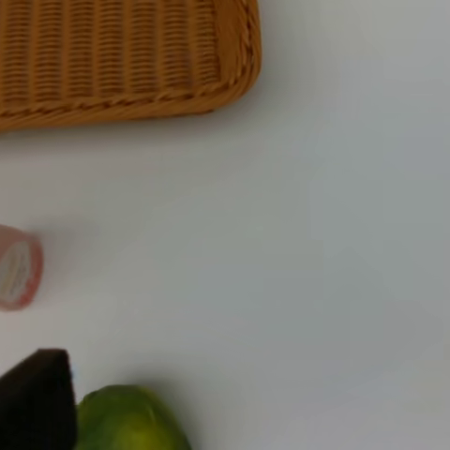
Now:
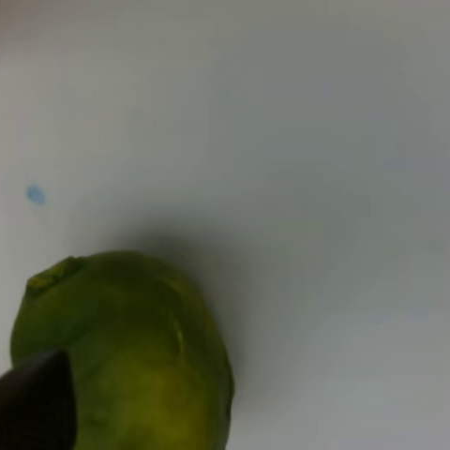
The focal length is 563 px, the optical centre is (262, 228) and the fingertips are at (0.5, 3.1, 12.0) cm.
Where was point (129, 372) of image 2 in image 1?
[126, 435]
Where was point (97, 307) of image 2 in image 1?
[107, 404]
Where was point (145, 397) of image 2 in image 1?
[137, 447]
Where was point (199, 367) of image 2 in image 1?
[164, 428]
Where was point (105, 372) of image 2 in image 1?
[115, 439]
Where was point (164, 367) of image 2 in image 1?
[144, 429]
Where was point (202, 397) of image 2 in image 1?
[167, 446]
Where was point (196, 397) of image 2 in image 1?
[164, 446]
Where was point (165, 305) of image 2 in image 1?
[142, 400]
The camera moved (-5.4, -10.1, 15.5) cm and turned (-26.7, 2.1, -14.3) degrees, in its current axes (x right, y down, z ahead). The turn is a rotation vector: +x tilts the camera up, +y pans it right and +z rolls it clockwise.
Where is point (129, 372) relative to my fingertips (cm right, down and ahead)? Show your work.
Same point in image 1: (126, 435)
Lens distortion: small
Without the rotation = (126, 435) rotated by (26.7, -2.1, 14.3) degrees = (97, 126)
Disparity in y = 126 − 372 = -246 px
Pixels from centre = 126 − 228 = -102 px
Depth = (focal length × move down − pixels from centre × move ahead) / disparity = (563 × (-10.1) − (-102) × 15.5) / (-246) = (-5686.3 − (-1581)) / (-246) = -4105.3 / (-246) = 16.7 cm
Right of the camera = (x − centre x) × depth / focal length = (129 − 262) × 16.7 / 563 = -3.9 cm
Down from the camera = (y − centre y) × depth / focal length = (372 − 228) × 16.7 / 563 = 4.3 cm
Offset = (right, down, depth) − fingertips = (-3.9, 4.3, 16.7) − (0.5, 3.1, 12.0) = (-4.4, 1.2, 4.7) cm
Between the fingers? no
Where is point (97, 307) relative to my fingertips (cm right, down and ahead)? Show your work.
Same point in image 1: (107, 404)
Lens distortion: small
Without the rotation = (107, 404) rotated by (26.7, -2.1, 14.3) degrees = (82, 92)
Disparity in y = 92 − 307 = -215 px
Pixels from centre = 92 − 228 = -136 px
Depth = (focal length × move down − pixels from centre × move ahead) / disparity = (563 × (-10.1) − (-136) × 15.5) / (-215) = (-5686.3 − (-2108)) / (-215) = -3578.3 / (-215) = 16.6 cm
Right of the camera = (x − centre x) × depth / focal length = (97 − 262) × 16.6 / 563 = -4.9 cm
Down from the camera = (y − centre y) × depth / focal length = (307 − 228) × 16.6 / 563 = 2.3 cm
Offset = (right, down, depth) − fingertips = (-4.9, 2.3, 16.6) − (0.5, 3.1, 12.0) = (-5.4, -0.8, 4.6) cm
Between the fingers? no
